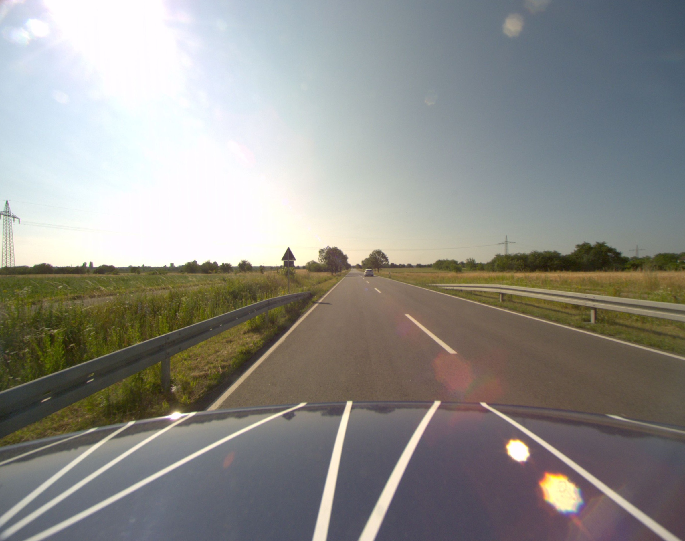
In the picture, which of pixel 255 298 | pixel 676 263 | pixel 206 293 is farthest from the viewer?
pixel 676 263

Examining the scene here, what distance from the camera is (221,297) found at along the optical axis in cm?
1007

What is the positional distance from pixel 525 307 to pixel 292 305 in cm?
855

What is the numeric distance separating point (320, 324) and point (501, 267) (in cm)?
6697

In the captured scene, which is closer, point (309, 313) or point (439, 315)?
point (439, 315)

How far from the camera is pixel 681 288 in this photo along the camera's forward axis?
10.8 metres

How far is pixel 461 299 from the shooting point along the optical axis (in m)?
12.3

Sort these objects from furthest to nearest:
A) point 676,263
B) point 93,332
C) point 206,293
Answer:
point 676,263, point 206,293, point 93,332

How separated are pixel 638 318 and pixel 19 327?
37.5 feet

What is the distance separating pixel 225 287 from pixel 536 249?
86796 millimetres

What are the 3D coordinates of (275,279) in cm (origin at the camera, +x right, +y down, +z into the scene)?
(-465, 60, 1824)

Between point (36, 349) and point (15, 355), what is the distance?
841 millimetres

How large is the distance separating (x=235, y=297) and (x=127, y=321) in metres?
4.98

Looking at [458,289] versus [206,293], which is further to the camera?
[458,289]

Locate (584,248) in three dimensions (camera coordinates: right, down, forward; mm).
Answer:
(66148, -5925, 69230)

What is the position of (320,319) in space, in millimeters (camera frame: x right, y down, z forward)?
(-759, 1664, 8850)

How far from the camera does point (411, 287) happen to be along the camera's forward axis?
19801 millimetres

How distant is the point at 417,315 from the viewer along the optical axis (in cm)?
888

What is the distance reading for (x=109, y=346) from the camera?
4842 mm

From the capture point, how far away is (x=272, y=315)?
25.3 ft

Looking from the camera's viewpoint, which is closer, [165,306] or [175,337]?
[175,337]

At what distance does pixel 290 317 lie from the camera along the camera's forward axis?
9200 millimetres

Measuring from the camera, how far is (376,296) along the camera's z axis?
15006mm
